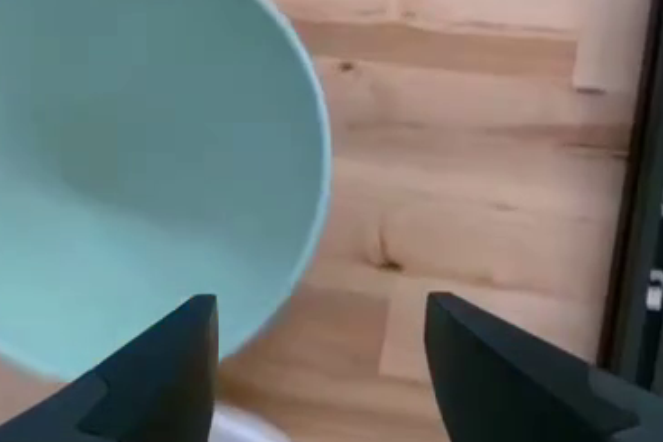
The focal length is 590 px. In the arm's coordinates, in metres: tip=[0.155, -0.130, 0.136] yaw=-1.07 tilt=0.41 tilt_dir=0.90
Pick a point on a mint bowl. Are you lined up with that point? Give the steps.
Mint bowl: at (118, 163)
Where the gripper would land: (356, 267)
Error right in the image ~ -0.107 m
Error up in the image ~ 0.047 m
Image right, in the arm's axes = (cos(yaw), sin(yaw)) = (cos(-1.07), sin(-1.07)) = (0.480, -0.877)
Image up, in the arm's axes = (-sin(yaw), cos(yaw)) = (0.877, 0.480)
Move = error right * image right + error up * image up = -0.107 * (0.480, -0.877) + 0.047 * (0.877, 0.480) = (-0.010, 0.116) m
New position = tip + move = (0.155, -0.130) + (-0.010, 0.116) = (0.145, -0.014) m
Length of the move = sqrt((-0.010)**2 + 0.116**2) = 0.116 m
Lined up (within 0.02 m)? 0.116 >= 0.02, so no
